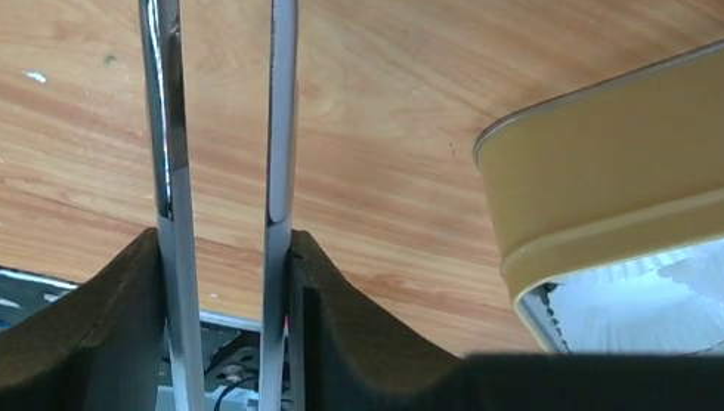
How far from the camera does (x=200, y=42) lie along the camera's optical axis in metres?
0.18

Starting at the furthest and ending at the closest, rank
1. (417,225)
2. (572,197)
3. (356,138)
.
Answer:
(417,225), (356,138), (572,197)

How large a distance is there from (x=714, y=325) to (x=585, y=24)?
20.5cm

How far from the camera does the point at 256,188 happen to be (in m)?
0.24

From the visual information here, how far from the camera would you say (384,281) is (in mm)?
321

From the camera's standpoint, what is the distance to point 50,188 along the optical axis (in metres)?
0.23

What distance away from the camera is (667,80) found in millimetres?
204

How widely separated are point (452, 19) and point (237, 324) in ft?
0.75

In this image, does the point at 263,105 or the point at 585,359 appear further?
the point at 263,105

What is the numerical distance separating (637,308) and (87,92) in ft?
0.93

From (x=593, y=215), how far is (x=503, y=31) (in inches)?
2.28

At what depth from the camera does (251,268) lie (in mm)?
299

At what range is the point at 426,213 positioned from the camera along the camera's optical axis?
0.886 ft

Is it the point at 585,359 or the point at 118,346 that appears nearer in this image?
the point at 585,359

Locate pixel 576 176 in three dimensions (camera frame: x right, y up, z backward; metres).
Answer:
(0.062, 0.009, -0.201)

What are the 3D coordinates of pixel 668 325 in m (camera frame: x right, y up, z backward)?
(0.146, -0.057, -0.341)

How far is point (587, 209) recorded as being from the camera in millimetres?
195

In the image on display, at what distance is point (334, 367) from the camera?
0.239 ft

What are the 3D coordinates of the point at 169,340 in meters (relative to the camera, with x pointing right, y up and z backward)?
(-0.041, -0.029, -0.133)

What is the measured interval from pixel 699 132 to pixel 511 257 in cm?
6.1

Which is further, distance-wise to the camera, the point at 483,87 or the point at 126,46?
the point at 483,87

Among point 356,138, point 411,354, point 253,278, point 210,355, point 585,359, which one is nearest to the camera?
point 585,359

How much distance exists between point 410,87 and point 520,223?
0.05 metres
